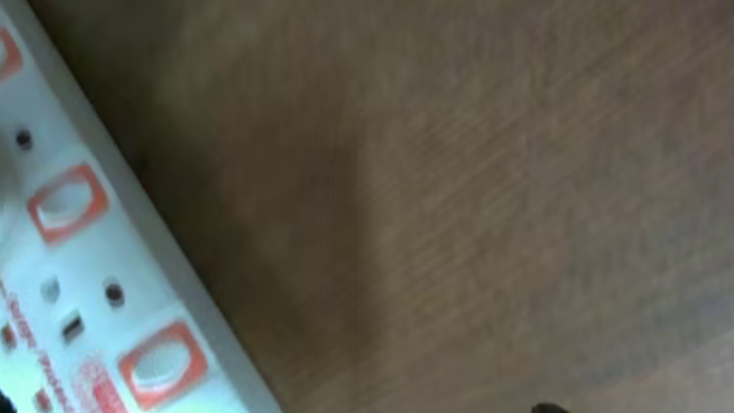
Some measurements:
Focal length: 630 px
Along the camera's viewing axis, the spot at [675, 387] is 0.16 metres out.
The camera's distance to the spot at [502, 285] comes out to 0.17 metres.
The camera's distance to the spot at [308, 52] comes out to 0.18 metres.
